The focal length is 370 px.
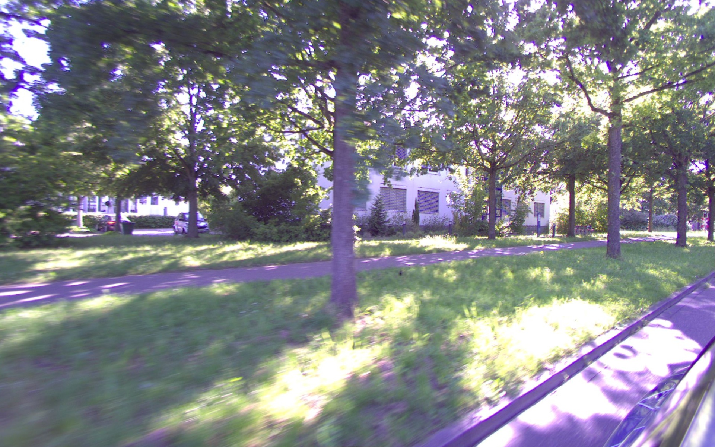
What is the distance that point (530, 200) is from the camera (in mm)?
34578

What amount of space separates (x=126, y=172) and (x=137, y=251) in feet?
26.5

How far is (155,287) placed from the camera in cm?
673

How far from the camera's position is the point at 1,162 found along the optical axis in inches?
476

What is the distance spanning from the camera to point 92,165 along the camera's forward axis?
15.2 m

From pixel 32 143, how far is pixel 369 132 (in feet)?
44.8

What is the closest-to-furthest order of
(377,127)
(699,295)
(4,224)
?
(377,127)
(699,295)
(4,224)

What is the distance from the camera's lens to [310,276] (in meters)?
7.13

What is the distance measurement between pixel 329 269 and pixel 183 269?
344 cm

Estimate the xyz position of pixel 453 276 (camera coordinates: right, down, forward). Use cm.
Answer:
(228, 125, 840)

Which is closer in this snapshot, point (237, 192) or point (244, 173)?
point (244, 173)

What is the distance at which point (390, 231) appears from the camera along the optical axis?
82.9 feet

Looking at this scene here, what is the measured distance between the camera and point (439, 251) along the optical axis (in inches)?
573

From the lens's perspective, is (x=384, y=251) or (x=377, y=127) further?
(x=384, y=251)

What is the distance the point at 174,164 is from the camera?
1737cm

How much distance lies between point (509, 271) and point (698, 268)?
5.73m

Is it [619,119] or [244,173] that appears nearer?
[619,119]

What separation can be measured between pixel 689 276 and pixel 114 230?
2454cm

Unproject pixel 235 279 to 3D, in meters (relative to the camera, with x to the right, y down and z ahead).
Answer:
(-2.46, 1.21, 7.73)

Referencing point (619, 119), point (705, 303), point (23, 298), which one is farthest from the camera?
point (619, 119)

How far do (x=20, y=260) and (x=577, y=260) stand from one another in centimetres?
1485

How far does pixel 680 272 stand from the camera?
378 inches

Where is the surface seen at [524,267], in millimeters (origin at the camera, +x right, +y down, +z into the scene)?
(4629, 1248, 9948)
